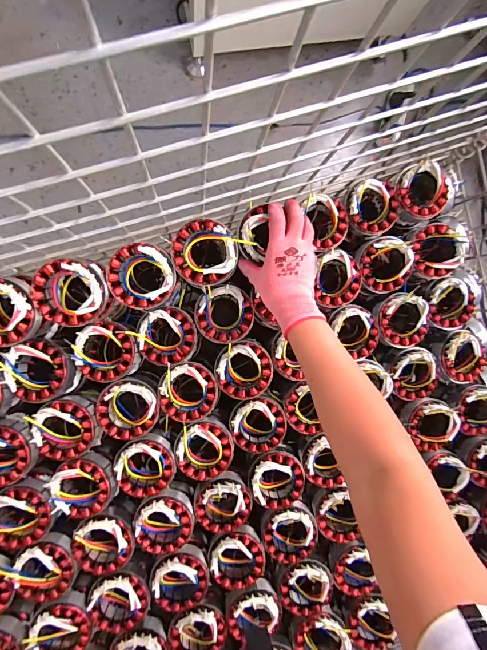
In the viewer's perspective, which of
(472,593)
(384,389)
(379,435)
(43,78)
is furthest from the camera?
(43,78)

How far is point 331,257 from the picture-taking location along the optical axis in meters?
0.535

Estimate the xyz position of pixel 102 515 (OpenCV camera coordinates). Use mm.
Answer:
(-208, 280, 516)

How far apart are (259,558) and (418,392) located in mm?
365

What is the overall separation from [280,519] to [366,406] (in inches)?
11.86

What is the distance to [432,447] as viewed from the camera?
58.2 cm

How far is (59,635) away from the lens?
513 millimetres

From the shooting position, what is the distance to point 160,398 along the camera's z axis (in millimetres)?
515

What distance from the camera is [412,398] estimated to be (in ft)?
1.893

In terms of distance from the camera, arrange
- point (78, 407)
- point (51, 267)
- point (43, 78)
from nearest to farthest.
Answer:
point (51, 267) → point (78, 407) → point (43, 78)

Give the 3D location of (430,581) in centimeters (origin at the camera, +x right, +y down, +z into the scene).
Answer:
(11.9, 16.3, 22.4)

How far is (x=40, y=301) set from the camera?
17.21 inches

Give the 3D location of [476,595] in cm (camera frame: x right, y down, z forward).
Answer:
(14.1, 16.4, 21.3)

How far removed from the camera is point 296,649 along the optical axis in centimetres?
55.4

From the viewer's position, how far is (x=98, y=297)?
1.444 feet

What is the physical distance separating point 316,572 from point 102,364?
0.455 m

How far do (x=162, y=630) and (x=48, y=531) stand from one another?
0.798ft

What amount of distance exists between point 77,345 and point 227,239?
0.253m

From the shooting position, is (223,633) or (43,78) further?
(43,78)

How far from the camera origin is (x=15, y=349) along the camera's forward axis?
470 mm

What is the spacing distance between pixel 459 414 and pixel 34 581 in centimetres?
69.9

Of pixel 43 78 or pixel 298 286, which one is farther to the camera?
pixel 43 78

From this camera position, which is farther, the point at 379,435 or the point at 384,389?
the point at 384,389
